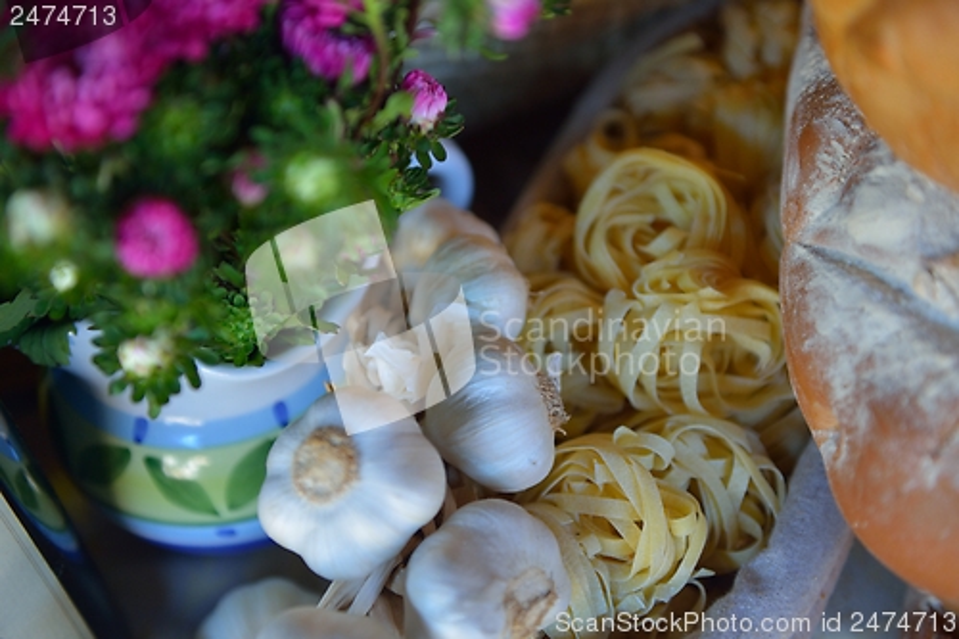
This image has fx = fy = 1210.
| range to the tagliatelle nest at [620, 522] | 41.6 centimetres |
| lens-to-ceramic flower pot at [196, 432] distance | 40.4 centimetres |
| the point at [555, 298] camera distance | 47.9 centimetres |
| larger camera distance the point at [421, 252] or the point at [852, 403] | the point at [421, 252] |
